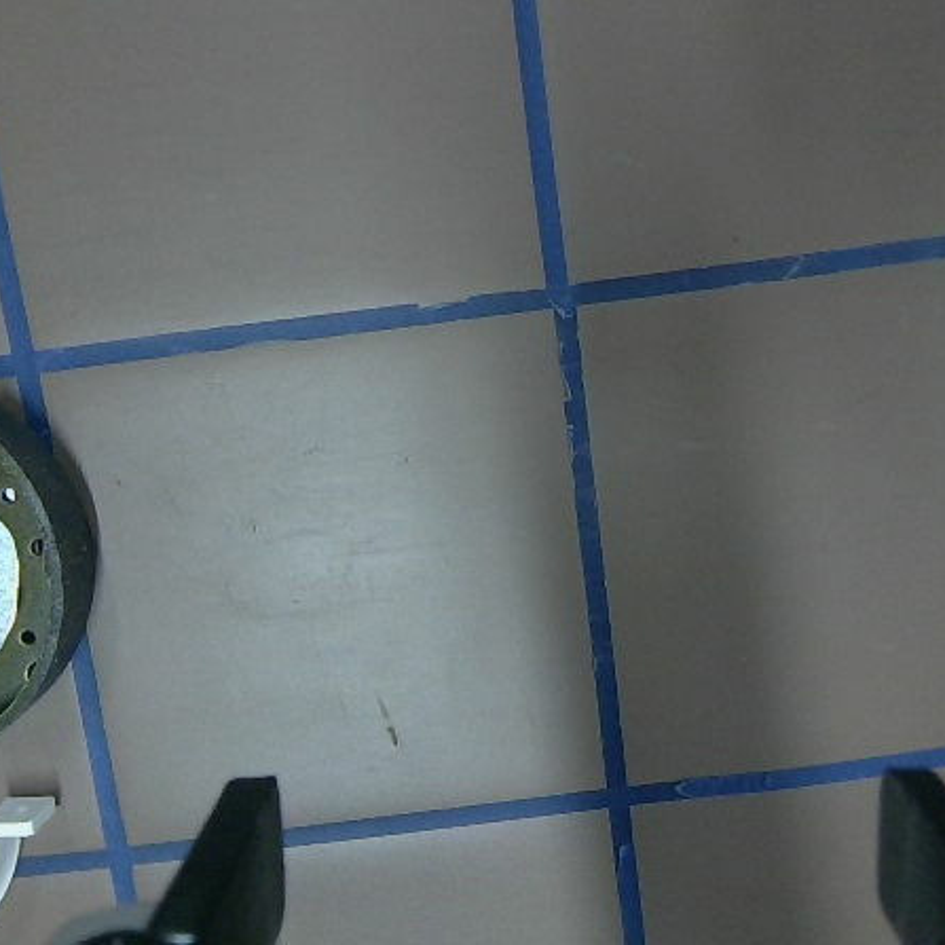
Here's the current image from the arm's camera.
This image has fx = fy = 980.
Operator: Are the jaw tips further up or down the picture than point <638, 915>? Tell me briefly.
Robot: In the picture, the jaw tips appear further up.
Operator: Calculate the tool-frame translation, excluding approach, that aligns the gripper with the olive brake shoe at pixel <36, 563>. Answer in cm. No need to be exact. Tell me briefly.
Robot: Go 22 cm to the left and 3 cm down.
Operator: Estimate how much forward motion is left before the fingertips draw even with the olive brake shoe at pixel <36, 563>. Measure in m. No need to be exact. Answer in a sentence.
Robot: To be level with the olive brake shoe at pixel <36, 563>, the gripper must still advance 0.27 m.
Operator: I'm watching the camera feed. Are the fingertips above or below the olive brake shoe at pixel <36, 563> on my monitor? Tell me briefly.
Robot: The fingertips appear below the olive brake shoe at pixel <36, 563> in the picture.
